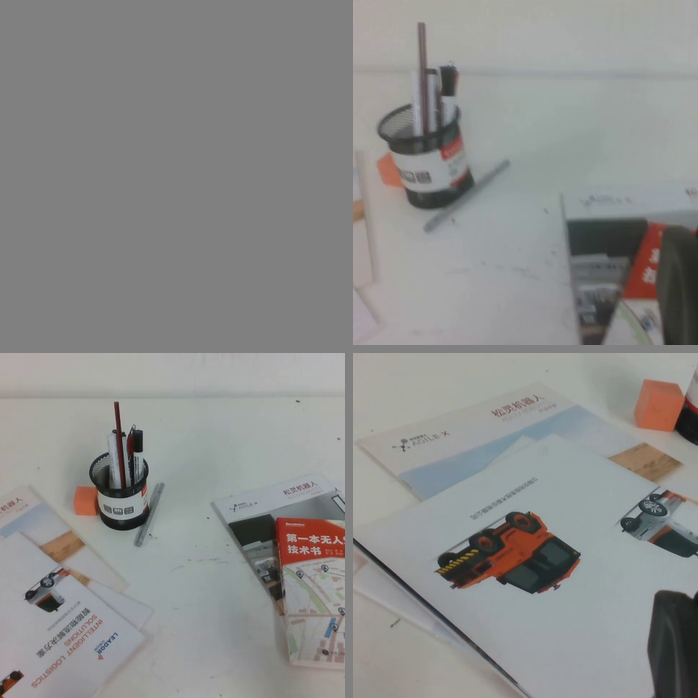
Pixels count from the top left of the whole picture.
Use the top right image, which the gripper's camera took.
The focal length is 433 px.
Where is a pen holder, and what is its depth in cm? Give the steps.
Position in the image: (428, 169)
Edges: (394, 161), (463, 147)
Size in the image = sqrt((463 - 394)**2 + (161 - 147)**2) = 70 px
Physical size ~ 7.9 cm
Depth = focal length * physical size / size in the image = 433 * 7.9 / 70 = 48.9 cm
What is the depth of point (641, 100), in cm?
66.9
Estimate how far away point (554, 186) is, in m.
0.518
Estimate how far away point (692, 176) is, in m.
0.494
